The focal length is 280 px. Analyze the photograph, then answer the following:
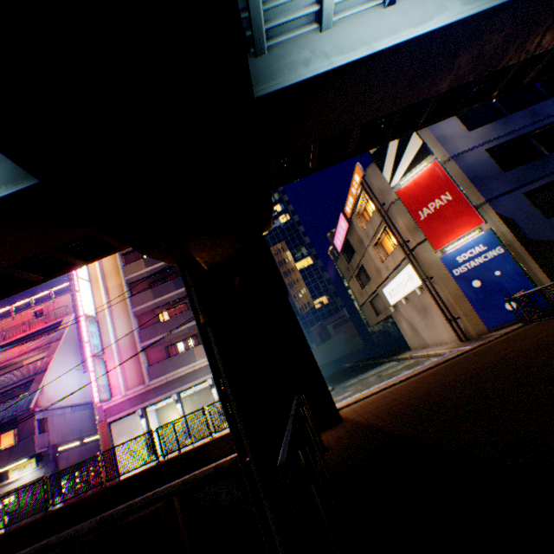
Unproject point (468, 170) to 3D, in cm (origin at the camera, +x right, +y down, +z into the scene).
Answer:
(996, -555, 1439)

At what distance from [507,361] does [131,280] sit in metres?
25.8

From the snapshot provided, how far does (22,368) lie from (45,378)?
4.35 m

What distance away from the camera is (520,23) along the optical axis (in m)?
7.49

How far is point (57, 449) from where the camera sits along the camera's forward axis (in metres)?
21.5

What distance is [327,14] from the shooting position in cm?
657

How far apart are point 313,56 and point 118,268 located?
2459 centimetres

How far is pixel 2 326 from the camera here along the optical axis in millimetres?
31250

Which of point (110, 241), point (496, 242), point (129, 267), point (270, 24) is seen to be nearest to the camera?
point (270, 24)

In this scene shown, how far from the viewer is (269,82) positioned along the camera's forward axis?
652 cm

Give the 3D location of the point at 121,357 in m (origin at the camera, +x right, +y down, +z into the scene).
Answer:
(-12.73, 6.56, 22.69)

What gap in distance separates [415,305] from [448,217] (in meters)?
6.72

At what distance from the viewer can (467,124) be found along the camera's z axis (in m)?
16.1

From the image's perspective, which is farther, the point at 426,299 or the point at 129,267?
the point at 129,267

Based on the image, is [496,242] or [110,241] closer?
[110,241]

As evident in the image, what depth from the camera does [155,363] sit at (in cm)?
2219

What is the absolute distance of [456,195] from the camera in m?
14.5

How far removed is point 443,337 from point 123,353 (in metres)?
23.8

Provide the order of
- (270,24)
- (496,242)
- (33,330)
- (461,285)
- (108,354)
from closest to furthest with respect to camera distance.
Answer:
(270,24)
(496,242)
(461,285)
(108,354)
(33,330)

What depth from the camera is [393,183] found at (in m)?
16.8

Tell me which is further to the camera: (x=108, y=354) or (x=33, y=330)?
(x=33, y=330)

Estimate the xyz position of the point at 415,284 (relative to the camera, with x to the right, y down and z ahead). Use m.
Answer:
(8.76, 0.47, 17.58)

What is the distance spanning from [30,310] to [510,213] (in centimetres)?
4397
